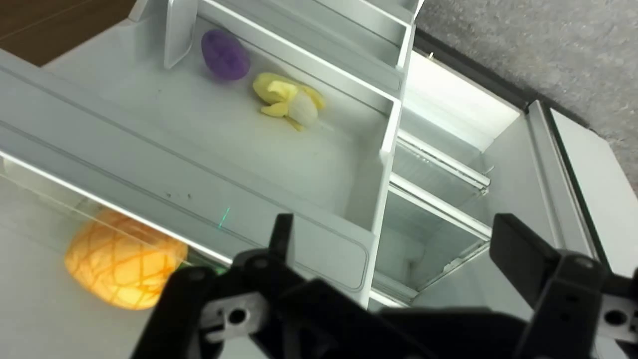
If paint floods the photo upward from the bottom, does the orange pineapple plush toy near <122, 258> stay clear of it longer than the pale yellow toy near <295, 101>?
a: yes
b: no
Answer:
b
Tearing strips off a print of this image starting at its top, which of the pale yellow toy near <295, 101> or the orange pineapple plush toy near <122, 258> is torn away first?
a: the orange pineapple plush toy
b: the pale yellow toy
Answer:
b
Suppose the robot wants the orange pineapple plush toy near <122, 258> to leave its view as fast as possible. Should it rotate the camera left or right?
a: left
b: right
Answer:
b
A person stands across from the camera looking straight at it. To that person, is the orange pineapple plush toy near <122, 258> on the left or right side of the pale yellow toy near <295, 101>?
a: left
b: right
Answer:
b
